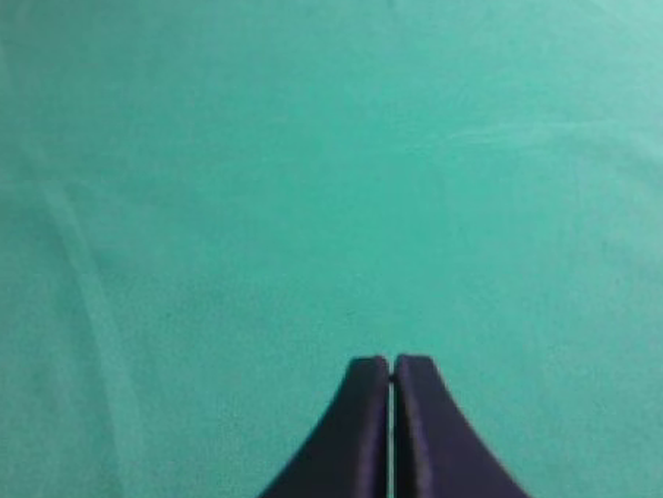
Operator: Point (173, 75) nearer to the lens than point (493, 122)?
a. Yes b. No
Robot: b. No
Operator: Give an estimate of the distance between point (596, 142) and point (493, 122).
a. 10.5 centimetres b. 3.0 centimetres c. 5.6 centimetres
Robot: c. 5.6 centimetres
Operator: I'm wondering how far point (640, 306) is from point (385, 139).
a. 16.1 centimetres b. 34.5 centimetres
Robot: a. 16.1 centimetres
